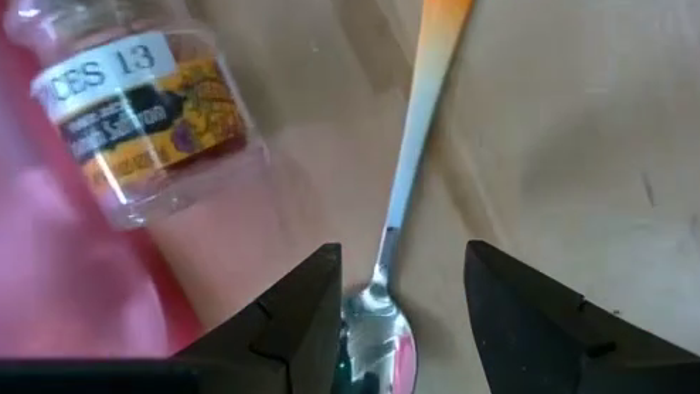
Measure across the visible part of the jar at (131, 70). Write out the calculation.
Physical span: about 3.8 cm
Edges: (46, 111), (209, 33)
Span in pixels = sqrt((209 - 46)^2 + (111 - 33)^2) = 181 px
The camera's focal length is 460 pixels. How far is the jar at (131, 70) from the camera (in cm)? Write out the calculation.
Distance from the camera = focal length * physical span / span in pixels = 460 * 3.8 / 181 = 9.7 cm
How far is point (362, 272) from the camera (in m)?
0.13
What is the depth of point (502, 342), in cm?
8.3
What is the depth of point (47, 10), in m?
0.09
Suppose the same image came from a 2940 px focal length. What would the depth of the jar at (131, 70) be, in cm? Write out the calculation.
Distance from the camera = focal length * physical span / span in pixels = 2940 * 3.8 / 181 = 61.7 cm
